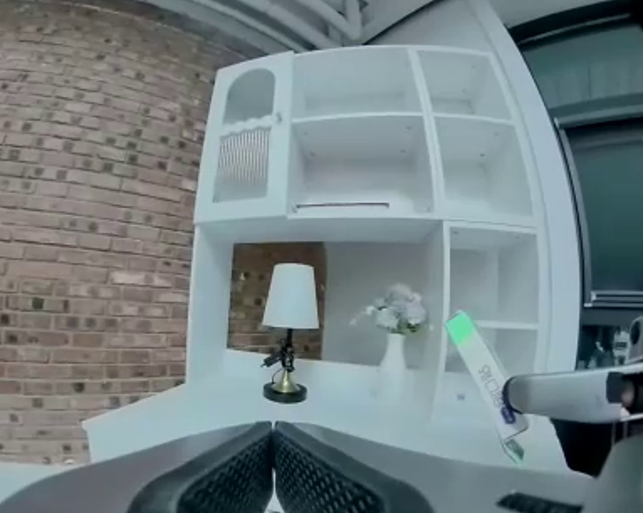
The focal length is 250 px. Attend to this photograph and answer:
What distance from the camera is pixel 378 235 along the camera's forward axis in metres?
0.821

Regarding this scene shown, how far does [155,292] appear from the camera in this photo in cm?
81.4

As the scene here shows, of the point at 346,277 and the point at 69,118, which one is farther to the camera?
the point at 346,277

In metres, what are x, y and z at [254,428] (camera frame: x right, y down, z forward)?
(-0.025, 0.069, 0.085)

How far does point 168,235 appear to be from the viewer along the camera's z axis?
877 millimetres

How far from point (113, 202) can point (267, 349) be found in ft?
3.011

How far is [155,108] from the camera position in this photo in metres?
0.877

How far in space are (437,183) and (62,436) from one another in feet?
4.801

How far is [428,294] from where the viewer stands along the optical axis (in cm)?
72.4

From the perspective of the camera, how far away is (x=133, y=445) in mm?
292

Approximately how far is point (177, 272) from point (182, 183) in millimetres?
371

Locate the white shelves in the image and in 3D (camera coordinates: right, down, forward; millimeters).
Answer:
[375,151], at (195, -372, 902)

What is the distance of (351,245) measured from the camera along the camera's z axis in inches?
56.69

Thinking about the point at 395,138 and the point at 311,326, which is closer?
the point at 311,326

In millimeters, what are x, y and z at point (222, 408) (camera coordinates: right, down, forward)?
(-233, 371, 519)

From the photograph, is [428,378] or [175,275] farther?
[175,275]

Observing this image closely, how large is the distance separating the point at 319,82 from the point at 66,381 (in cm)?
144.9

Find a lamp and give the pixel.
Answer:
(292, 304)

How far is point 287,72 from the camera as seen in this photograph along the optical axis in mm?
778
